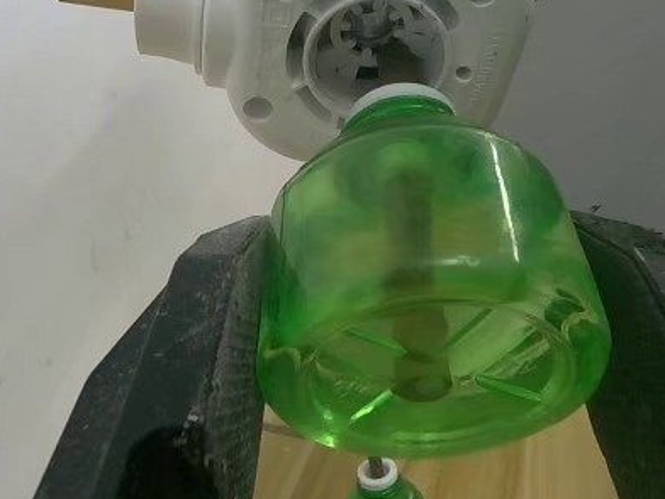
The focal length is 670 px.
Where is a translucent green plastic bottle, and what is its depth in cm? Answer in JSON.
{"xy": [435, 325], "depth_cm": 7.5}
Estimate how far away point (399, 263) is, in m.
0.07
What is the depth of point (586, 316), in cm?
7.2
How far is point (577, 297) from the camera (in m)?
0.07
